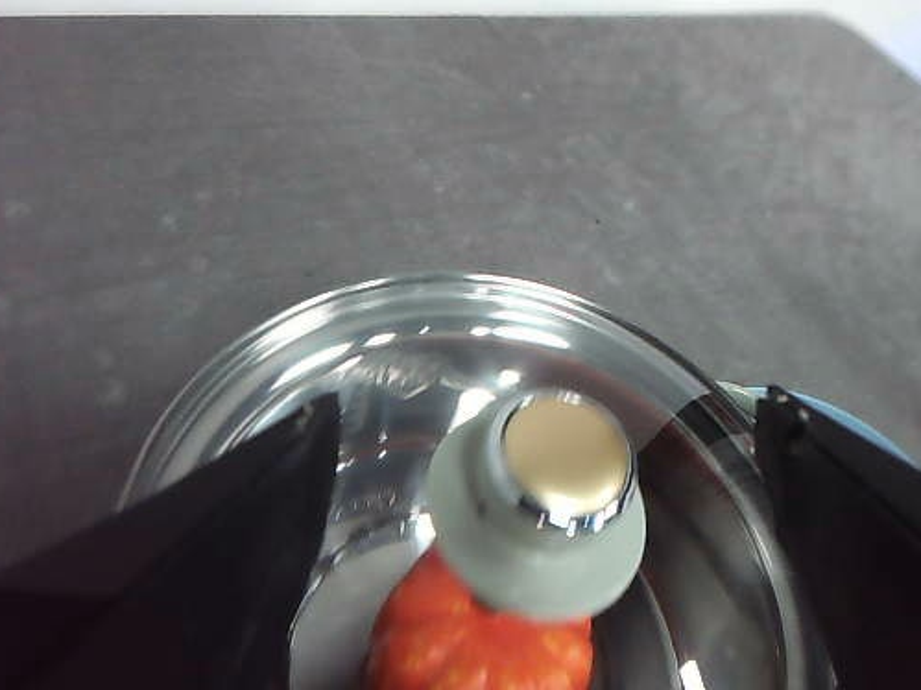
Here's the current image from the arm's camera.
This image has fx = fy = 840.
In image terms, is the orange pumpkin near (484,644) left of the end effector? yes
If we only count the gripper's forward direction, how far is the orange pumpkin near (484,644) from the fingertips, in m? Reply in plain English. Roughly 0.09 m ahead of the tips.
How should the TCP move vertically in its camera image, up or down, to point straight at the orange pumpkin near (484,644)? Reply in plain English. Down, toward the orange pumpkin near (484,644).
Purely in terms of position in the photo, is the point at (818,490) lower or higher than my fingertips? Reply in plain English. The point at (818,490) is lower in the photo.
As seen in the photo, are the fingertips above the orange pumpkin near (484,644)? Yes.
